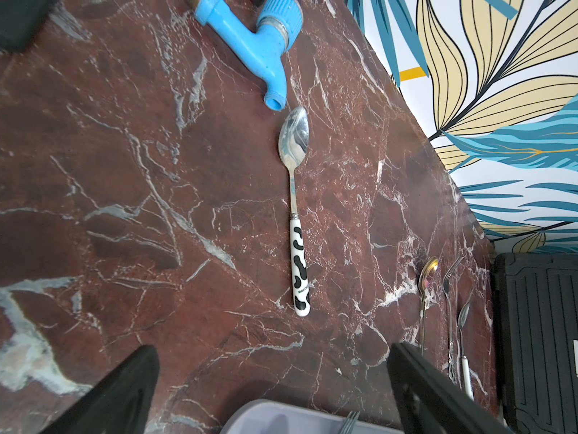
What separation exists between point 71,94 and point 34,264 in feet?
0.303

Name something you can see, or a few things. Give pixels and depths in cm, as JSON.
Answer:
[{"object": "cow-patterned spoon", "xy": [299, 264], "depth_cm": 22.3}]

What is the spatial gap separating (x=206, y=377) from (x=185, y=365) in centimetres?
1.9

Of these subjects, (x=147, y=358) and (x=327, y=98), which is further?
(x=327, y=98)

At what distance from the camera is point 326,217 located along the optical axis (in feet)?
0.889

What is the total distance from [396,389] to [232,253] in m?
0.135

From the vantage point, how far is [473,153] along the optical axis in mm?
525

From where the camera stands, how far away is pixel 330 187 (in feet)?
0.920

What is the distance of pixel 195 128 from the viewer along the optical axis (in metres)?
0.183

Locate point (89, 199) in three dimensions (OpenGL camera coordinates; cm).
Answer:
(-11.9, 1.0, -13.6)

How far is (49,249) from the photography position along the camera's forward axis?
0.401ft

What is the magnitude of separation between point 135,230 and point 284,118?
0.168m

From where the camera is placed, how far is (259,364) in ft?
0.654

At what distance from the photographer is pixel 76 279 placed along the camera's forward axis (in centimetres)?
12.8

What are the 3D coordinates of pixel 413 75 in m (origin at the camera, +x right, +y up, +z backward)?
(0.211, 0.226, -0.430)

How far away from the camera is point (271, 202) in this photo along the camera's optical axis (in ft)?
0.736

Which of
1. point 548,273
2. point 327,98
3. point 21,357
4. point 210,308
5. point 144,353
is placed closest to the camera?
point 144,353

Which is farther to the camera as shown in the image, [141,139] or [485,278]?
[485,278]
